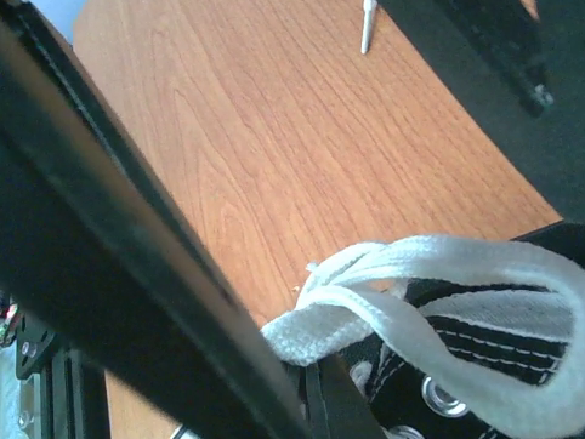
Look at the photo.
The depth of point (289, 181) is 8.6 inches.
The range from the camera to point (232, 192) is 9.7 inches.
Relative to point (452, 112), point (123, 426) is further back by 3.7 inches.
